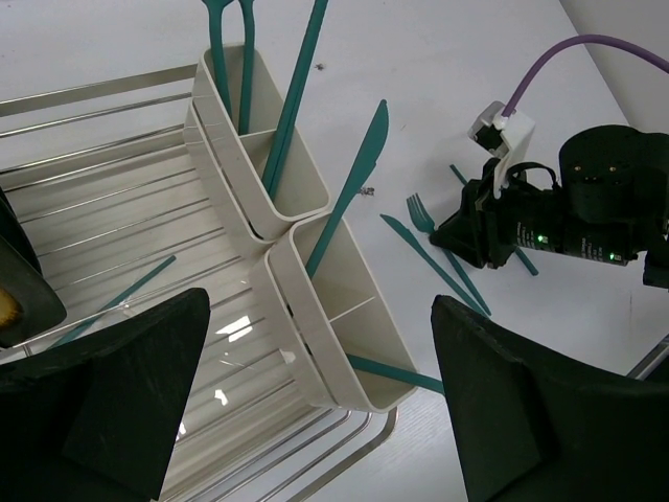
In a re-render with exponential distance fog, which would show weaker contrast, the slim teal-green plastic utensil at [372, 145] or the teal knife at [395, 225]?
the teal knife
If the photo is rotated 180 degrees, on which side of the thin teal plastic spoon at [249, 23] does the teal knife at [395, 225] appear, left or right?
left
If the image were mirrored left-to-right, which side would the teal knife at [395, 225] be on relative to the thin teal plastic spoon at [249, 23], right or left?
left
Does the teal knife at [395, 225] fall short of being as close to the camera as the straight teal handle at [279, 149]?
yes
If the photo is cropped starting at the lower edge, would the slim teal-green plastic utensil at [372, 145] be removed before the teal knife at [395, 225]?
no
